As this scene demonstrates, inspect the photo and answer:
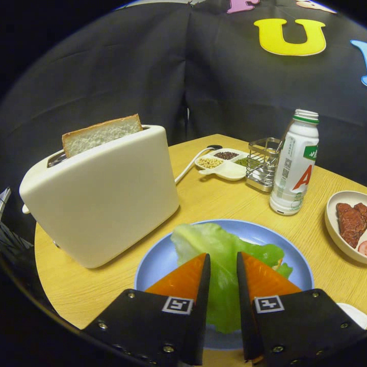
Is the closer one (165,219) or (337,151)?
(165,219)

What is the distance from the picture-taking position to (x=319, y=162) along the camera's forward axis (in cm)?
40.6

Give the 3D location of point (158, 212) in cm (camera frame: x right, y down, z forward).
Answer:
(-4.0, 5.0, 25.2)

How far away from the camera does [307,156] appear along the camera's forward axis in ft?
0.590

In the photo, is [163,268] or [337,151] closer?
[163,268]

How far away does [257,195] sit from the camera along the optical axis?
12.25 inches

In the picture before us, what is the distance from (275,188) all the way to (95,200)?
0.904 feet

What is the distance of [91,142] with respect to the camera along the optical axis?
175 mm

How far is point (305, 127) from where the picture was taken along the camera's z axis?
168mm

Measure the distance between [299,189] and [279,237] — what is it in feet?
0.343

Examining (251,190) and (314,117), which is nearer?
(314,117)

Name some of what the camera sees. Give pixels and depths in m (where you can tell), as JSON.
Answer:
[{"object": "pale green lettuce leaf", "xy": [218, 250], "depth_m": 0.142}, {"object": "wire rack", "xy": [264, 163]}, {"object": "blue plate", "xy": [154, 265], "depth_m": 0.180}, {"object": "white bottle", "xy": [295, 168], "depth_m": 0.199}, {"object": "cream toaster", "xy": [106, 199], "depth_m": 0.181}]

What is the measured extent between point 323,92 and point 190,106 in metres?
0.676

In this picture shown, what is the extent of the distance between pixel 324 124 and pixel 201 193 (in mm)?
460

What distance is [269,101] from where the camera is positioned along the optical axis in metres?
0.466

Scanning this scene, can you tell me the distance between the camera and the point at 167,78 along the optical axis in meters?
0.689

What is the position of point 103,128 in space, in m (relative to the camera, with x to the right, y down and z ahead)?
(-0.109, -0.080, 0.184)

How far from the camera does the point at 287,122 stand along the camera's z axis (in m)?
0.446
